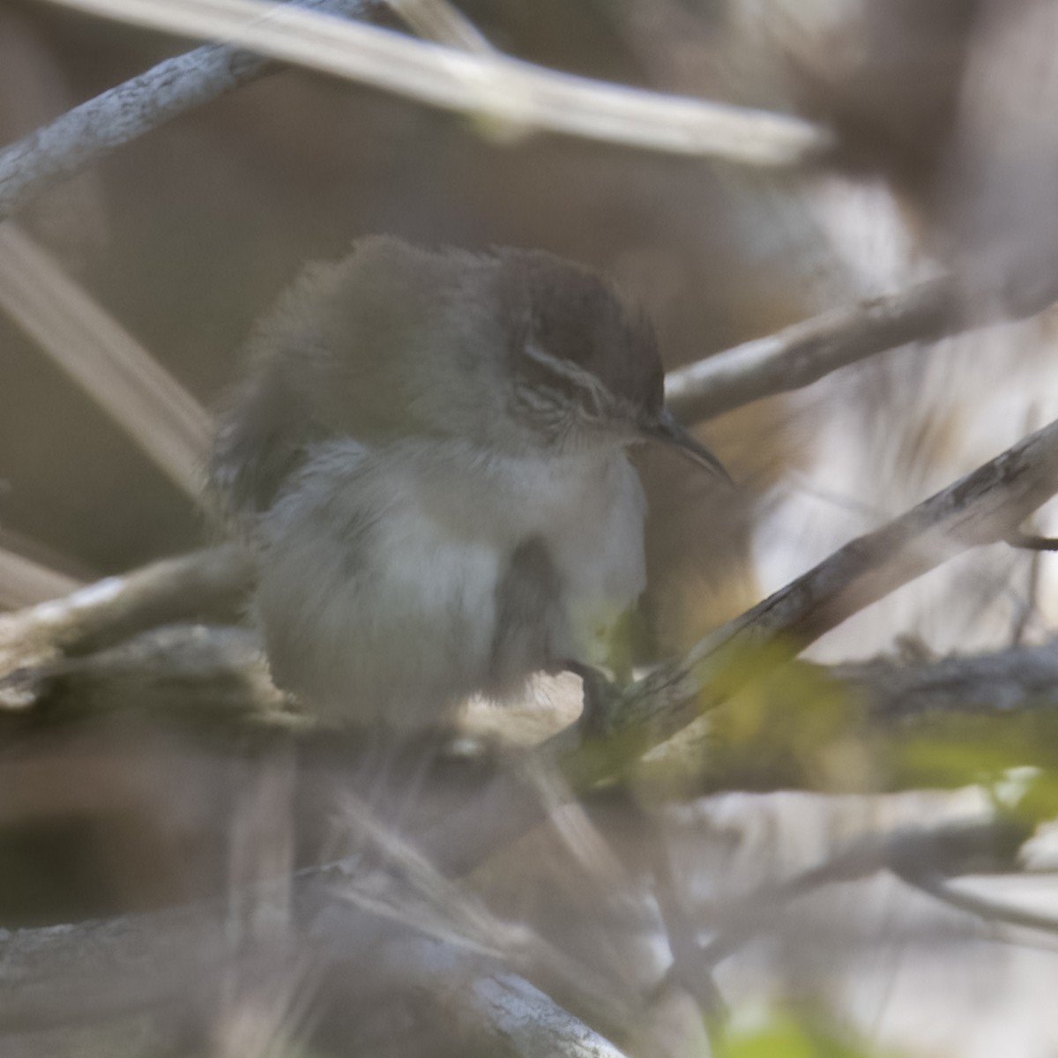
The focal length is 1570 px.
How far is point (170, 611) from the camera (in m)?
0.282
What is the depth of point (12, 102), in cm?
23.2
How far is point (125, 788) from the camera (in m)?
0.239
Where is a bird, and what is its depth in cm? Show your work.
Pixel: (441, 476)
Opposite edges: (353, 721), (522, 252)
Apparent size = √((522 - 353)² + (721 - 252)²) = 499 px
Physical size ≈ 6.8 cm
Distance = focal length × physical size / apparent size = 1570 × 6.8 / 499 = 21.4 cm
